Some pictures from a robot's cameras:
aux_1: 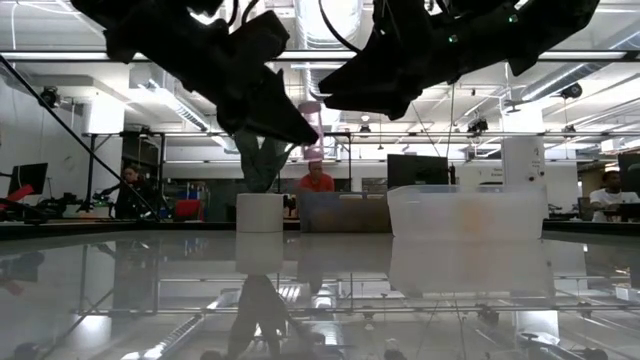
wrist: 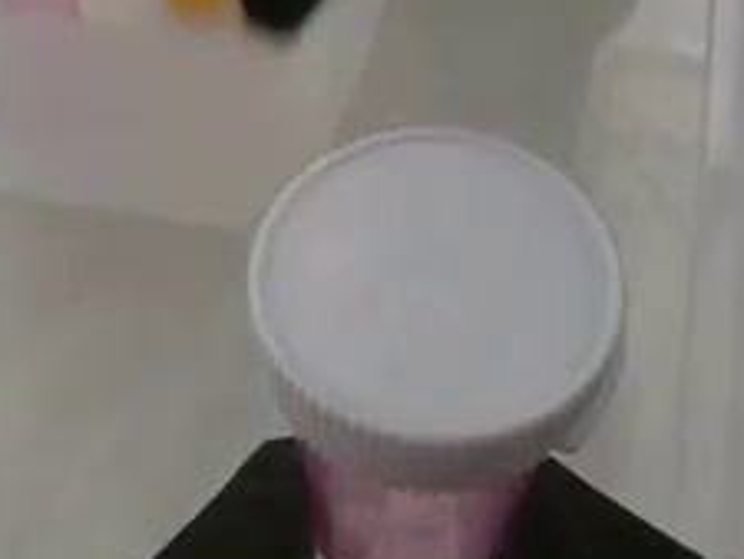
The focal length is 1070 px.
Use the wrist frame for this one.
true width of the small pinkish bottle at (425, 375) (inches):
0.9
